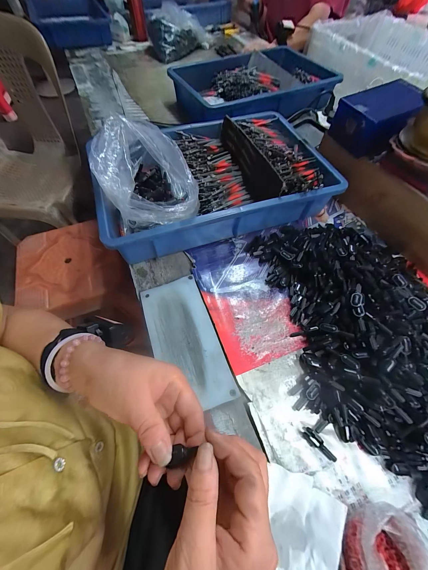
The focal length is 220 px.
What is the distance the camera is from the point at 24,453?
20.4 centimetres

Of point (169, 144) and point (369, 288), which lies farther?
point (169, 144)

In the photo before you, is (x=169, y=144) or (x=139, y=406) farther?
(x=169, y=144)

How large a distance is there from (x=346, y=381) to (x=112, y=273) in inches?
22.28

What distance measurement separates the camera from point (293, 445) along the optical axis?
0.886 feet

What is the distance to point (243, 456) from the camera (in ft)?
0.537

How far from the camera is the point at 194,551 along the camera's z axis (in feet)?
0.445

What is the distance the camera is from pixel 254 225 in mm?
417

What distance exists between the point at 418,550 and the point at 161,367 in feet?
1.002

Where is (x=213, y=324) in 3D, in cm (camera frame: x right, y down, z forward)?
(-0.1, 6.0, 33.7)

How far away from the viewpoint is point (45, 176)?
1012mm

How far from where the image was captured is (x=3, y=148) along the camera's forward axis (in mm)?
987

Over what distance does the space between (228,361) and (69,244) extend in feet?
1.998

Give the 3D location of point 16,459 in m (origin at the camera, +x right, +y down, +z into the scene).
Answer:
(-0.177, 0.157, 0.198)

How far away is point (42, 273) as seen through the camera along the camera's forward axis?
1.994ft

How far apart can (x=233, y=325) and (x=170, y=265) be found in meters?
0.156

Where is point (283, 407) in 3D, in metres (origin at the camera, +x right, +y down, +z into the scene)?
(0.091, 0.161, 0.290)

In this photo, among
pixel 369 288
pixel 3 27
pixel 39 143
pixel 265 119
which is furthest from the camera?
pixel 39 143

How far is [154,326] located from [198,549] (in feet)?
0.773

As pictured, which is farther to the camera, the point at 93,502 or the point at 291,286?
the point at 291,286

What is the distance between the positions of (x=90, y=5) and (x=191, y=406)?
1.938 metres

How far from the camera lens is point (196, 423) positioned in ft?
0.642

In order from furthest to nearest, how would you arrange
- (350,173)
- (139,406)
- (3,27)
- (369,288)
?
(3,27) → (350,173) → (369,288) → (139,406)
